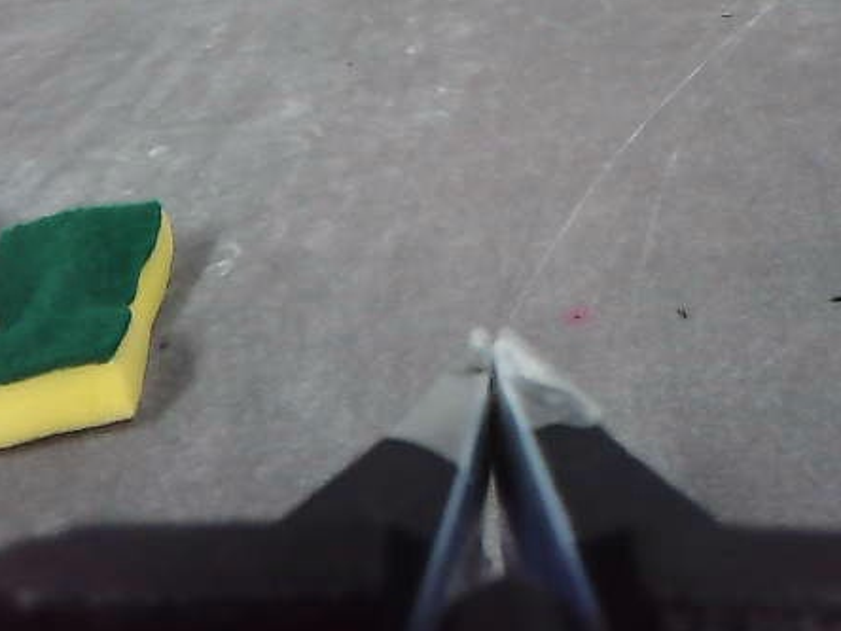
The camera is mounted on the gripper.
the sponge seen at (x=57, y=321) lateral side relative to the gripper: left
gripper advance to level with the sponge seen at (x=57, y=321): 14.2 centimeters
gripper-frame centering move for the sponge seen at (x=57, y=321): left 14.8 centimeters, then down 7.4 centimeters
